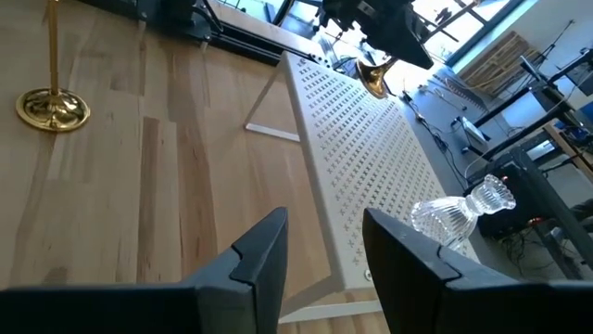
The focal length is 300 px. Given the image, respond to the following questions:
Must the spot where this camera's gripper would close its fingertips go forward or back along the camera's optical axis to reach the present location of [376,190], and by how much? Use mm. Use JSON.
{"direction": "forward", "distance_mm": 236}

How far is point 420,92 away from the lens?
362.7 cm

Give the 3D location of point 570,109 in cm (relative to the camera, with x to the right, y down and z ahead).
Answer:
(237.9, -53.2, 265.8)

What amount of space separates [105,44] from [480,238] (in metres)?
2.76

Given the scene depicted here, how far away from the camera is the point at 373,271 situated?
9.5 cm

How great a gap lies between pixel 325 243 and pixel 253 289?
0.22 meters

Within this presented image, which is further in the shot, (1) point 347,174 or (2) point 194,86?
(2) point 194,86

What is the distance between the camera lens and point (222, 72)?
1.873 feet

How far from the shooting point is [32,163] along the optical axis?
31.5 cm

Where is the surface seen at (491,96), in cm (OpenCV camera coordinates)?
(275.8, -106.4, 438.0)

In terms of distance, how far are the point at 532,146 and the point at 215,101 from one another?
331.8 centimetres

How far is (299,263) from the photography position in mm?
426

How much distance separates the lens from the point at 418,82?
3.76 metres

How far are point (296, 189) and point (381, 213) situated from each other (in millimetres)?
408

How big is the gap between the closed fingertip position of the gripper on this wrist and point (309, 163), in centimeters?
20.9

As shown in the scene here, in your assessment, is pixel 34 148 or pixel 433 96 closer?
pixel 34 148

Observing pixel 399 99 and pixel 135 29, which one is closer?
pixel 135 29

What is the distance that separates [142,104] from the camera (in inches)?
17.01

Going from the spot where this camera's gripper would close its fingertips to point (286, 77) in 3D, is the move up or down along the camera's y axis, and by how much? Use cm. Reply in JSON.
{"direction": "up", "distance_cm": 13.9}

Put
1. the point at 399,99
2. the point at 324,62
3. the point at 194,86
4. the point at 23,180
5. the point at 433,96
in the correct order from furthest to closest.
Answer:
1. the point at 433,96
2. the point at 399,99
3. the point at 324,62
4. the point at 194,86
5. the point at 23,180

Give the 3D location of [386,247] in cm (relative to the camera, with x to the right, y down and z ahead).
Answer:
(2.3, 2.2, 8.3)

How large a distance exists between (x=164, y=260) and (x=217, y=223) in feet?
0.26

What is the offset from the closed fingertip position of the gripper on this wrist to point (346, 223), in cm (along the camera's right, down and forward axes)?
(3.0, 3.3, 17.8)

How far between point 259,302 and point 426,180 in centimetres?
40.3

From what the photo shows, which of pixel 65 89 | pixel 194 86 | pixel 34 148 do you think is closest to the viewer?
pixel 34 148

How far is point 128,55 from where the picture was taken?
470 millimetres

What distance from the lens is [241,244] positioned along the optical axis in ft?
0.25
